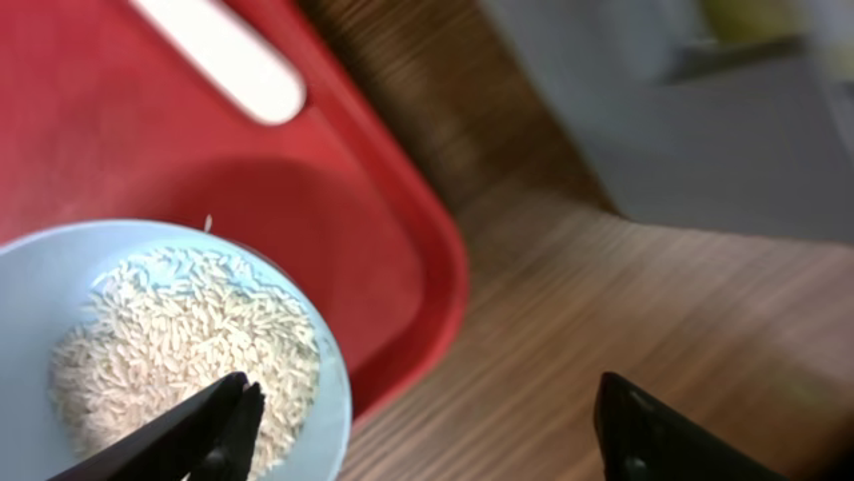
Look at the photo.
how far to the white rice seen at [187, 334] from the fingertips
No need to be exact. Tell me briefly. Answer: The distance separating the white rice seen at [187, 334] from the fingertips is 10 cm.
